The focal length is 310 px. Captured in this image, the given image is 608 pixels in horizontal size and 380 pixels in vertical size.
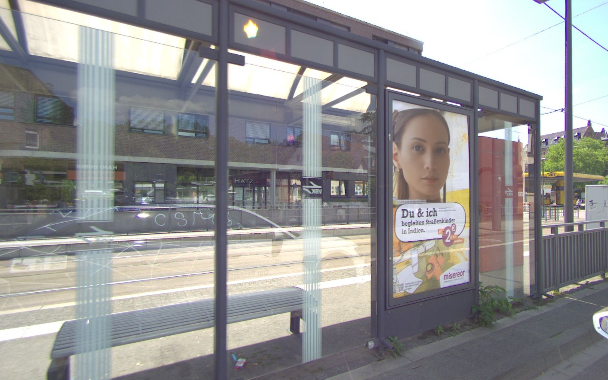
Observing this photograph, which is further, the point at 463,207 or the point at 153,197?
the point at 153,197

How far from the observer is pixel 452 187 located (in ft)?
10.7

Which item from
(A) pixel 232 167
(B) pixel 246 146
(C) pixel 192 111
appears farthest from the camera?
(A) pixel 232 167

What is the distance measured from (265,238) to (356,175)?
731 inches

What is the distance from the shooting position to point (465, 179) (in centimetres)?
334

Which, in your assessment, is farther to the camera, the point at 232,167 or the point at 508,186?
the point at 232,167

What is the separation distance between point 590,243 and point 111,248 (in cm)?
1134

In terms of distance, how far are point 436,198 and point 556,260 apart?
9.10ft

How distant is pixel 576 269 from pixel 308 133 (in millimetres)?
5042

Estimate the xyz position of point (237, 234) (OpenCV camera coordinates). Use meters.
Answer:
(-2.48, 1.45, 11.17)

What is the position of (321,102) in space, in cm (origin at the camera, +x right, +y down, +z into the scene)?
(12, -67, 241)

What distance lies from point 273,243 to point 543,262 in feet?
25.6

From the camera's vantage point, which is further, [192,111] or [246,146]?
[246,146]

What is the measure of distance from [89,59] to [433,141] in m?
2.80

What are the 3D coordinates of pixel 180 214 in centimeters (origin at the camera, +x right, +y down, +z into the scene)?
(-496, 86, 1227)

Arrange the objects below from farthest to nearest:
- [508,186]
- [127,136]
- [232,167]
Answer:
[232,167], [127,136], [508,186]

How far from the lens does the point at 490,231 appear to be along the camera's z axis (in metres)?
3.70

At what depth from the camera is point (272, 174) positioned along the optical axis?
24895mm

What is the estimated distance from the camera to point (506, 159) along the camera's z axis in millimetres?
3866

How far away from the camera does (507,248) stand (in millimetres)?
3780

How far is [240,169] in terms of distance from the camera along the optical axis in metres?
25.4

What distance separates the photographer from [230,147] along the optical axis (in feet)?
75.4

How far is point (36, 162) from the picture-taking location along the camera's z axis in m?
1.59
